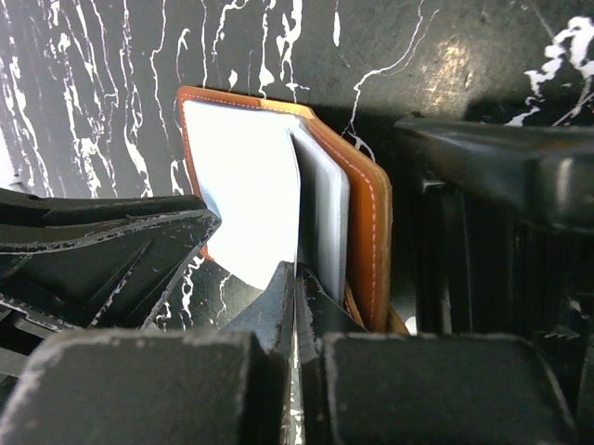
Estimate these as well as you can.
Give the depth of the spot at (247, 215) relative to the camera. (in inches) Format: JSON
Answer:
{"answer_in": 7.3}
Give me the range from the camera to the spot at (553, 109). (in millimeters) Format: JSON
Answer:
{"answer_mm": 96}
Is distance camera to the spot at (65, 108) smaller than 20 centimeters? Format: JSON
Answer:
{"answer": false}
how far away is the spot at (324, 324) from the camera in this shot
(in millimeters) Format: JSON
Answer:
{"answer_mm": 85}
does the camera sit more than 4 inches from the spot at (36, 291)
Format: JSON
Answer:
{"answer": true}
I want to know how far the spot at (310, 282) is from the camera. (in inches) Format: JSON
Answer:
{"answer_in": 4.6}
